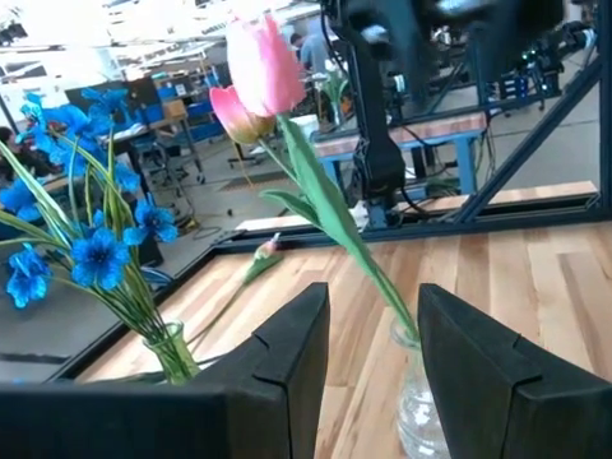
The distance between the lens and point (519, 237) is 0.621 m.
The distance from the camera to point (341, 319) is 0.555 m.
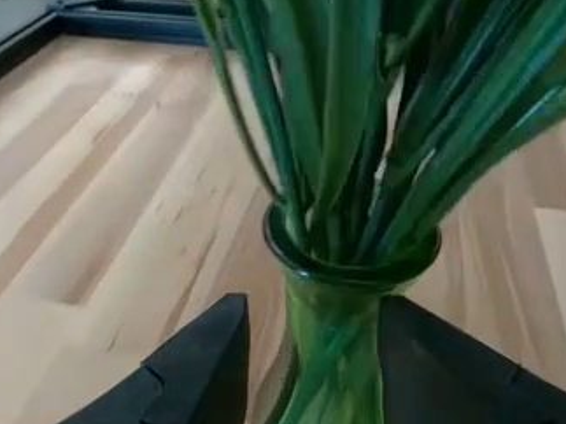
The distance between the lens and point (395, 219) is 0.106 m.
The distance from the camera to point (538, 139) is 0.419 m.
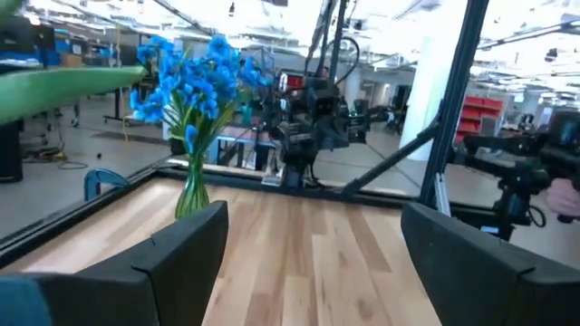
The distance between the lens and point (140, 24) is 4.625 m.
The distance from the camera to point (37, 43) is 3.844 m.
